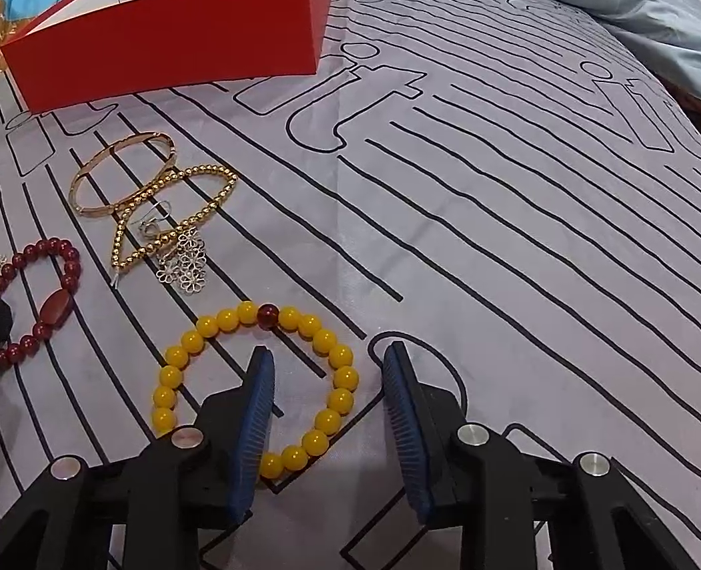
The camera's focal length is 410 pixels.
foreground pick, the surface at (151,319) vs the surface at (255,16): The surface at (151,319).
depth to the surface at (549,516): 67 mm.
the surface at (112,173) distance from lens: 183 mm.
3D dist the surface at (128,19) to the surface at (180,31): 34 mm.
